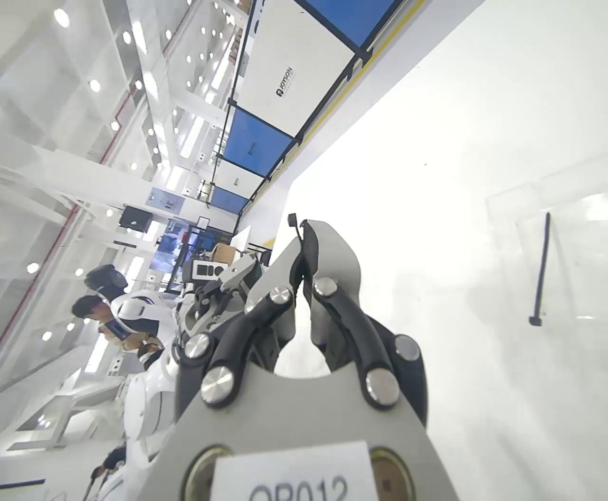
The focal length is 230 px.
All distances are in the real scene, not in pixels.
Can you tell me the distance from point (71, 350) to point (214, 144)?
6235 mm

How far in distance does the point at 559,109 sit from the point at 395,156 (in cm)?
17.7

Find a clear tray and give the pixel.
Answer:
[503,209]

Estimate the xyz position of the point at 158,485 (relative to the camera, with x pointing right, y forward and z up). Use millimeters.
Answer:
(-32, 44, -52)

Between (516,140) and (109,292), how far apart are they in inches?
83.32

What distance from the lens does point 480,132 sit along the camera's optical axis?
234mm

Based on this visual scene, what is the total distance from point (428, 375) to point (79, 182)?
19.918 feet

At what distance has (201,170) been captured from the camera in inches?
226.44

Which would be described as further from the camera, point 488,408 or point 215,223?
point 215,223

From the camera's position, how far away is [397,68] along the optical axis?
155.5 centimetres

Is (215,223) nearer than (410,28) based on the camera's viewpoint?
No

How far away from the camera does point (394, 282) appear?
271mm

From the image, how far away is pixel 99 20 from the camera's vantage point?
3.98m

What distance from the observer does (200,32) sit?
5.10 m

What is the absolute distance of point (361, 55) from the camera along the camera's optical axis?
2.04 meters

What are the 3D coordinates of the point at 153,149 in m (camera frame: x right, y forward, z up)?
(-4.035, 5.502, 2.340)

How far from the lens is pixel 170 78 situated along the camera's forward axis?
5017 mm

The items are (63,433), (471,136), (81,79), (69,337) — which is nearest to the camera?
(471,136)
